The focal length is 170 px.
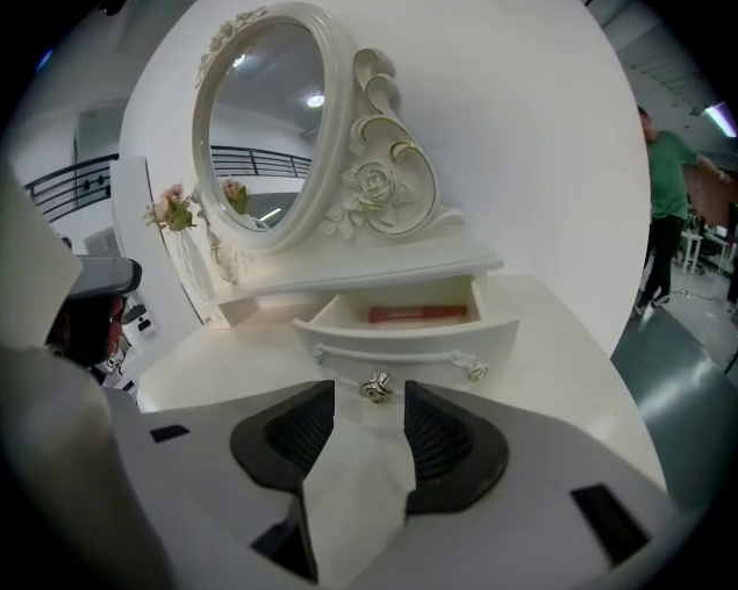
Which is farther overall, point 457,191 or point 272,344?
point 272,344

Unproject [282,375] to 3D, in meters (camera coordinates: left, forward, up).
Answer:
(0.123, 0.223, -0.115)

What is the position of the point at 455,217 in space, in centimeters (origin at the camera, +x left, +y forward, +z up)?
(-12.2, 22.4, 11.1)

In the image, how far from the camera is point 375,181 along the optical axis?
221 mm

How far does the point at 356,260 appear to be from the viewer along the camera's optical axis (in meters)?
0.275

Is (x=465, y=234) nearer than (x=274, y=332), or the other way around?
(x=465, y=234)

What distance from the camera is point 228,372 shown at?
251 mm

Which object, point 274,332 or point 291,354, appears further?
point 274,332

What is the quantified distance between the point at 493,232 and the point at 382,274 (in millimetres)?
224

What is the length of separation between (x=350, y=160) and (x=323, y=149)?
0.046m

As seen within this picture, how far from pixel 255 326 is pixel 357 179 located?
0.381 meters

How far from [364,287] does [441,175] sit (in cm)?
22.3

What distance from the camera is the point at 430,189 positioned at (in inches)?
8.52

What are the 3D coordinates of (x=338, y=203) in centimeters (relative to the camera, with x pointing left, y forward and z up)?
(5.0, 27.0, 15.1)

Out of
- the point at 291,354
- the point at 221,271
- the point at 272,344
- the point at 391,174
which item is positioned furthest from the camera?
the point at 221,271

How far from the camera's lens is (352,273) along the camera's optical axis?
0.187 m

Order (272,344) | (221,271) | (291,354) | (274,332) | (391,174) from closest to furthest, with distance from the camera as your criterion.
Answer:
1. (391,174)
2. (291,354)
3. (272,344)
4. (274,332)
5. (221,271)

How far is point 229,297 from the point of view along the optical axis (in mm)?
315

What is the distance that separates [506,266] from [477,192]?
0.449 ft

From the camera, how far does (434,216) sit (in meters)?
0.233

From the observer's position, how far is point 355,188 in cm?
24.6

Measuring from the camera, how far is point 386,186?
22.0 centimetres

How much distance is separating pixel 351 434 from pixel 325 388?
99mm
